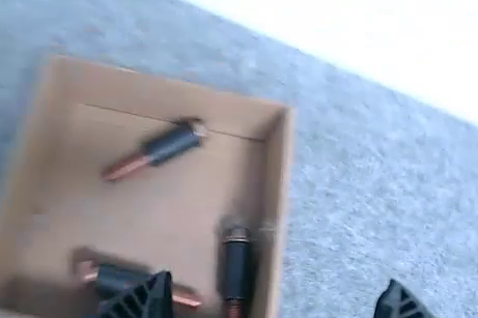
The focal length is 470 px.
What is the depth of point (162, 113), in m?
0.311
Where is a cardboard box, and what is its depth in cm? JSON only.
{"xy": [156, 219], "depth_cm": 29.7}
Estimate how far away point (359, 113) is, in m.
0.345
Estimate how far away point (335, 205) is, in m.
0.318
